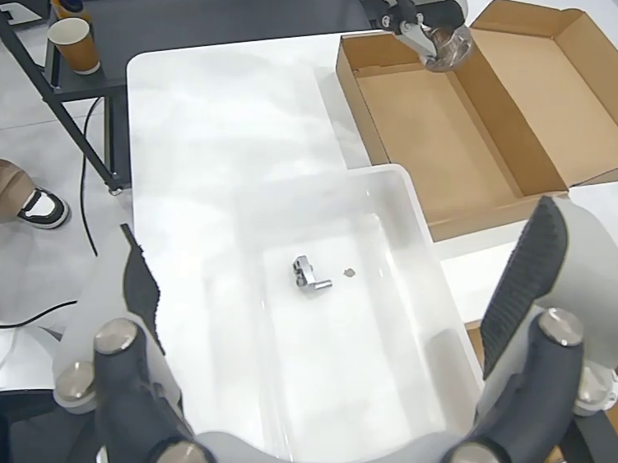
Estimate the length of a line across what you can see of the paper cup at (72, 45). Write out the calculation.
Real size ~ 10.7 cm
Edge pixels: (64, 17), (82, 74)
Apparent size = sqrt((82 - 64)**2 + (74 - 17)**2) = 60 px
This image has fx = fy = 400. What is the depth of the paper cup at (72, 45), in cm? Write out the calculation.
Distance = focal length * real size / apparent size = 400 * 10.7 / 60 = 71.3 cm
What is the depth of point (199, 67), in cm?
57.7
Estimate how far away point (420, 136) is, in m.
0.577
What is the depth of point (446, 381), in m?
0.401
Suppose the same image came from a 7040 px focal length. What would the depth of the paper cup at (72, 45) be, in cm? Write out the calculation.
Distance = focal length * real size / apparent size = 7040 * 10.7 / 60 = 1255.5 cm
